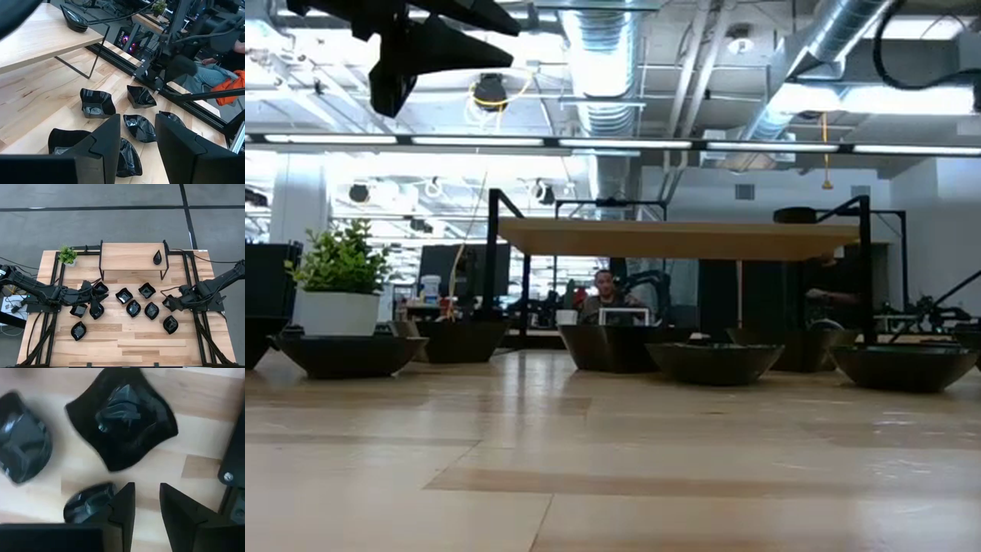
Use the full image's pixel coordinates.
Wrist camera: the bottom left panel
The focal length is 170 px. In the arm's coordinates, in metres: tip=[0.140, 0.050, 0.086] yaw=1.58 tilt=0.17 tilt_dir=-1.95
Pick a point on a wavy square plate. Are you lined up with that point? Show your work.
Wavy square plate: pixel (123, 416)
Spot straight below the gripper: (153, 454)
Error right in the image ≈ -0.028 m
Error up in the image ≈ 0.042 m
Image right, in the arm's axes = (cos(yaw), sin(yaw)) = (cos(1.58), sin(1.58)) = (-0.009, 1.000)
Image up, in the arm's axes = (-sin(yaw), cos(yaw)) = (-1.000, -0.009)
Move = error right × image right + error up × image up = -0.028 × (-0.009, 1.000) + 0.042 × (-1.000, -0.009) = (-0.042, -0.028) m
Goal = tip + move = (0.140, 0.050) + (-0.042, -0.028) = (0.098, 0.022) m
Length of the move = √((-0.042)² + (-0.028)²) = 0.050 m
Lined up (within 0.02 m)? 0.050 ≥ 0.02, so no
